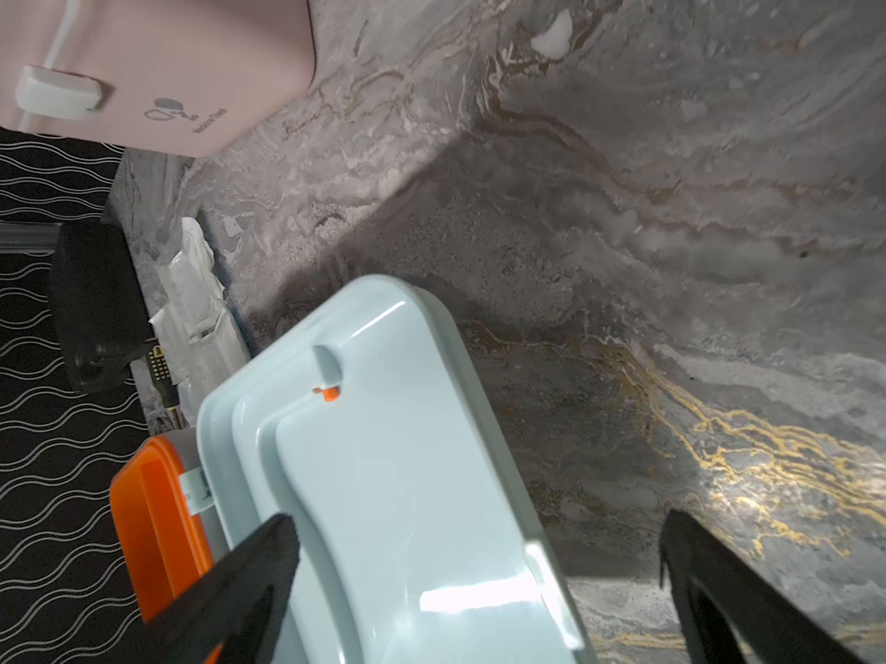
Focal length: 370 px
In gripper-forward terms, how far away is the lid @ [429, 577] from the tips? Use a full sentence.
The remaining forward travel before the fingers are even with the lid @ [429, 577] is 33 mm.
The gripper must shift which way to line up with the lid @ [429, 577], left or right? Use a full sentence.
Relative to my fingers, the lid @ [429, 577] is on my left.
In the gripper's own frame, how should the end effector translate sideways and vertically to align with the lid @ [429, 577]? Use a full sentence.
The in-plane displacement from the gripper axis to the lid @ [429, 577] amounts to 24 mm left and 70 mm down.
